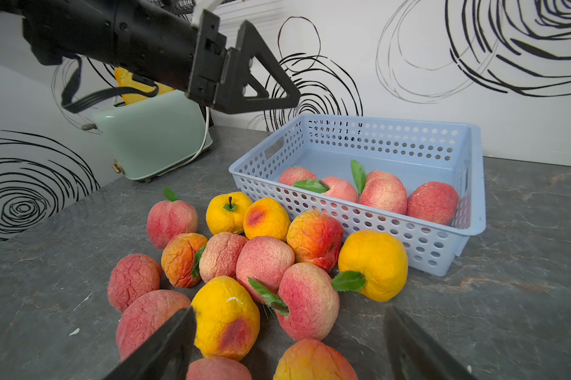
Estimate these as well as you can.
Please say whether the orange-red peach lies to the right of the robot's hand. yep
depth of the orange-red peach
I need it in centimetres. 16.2 centimetres
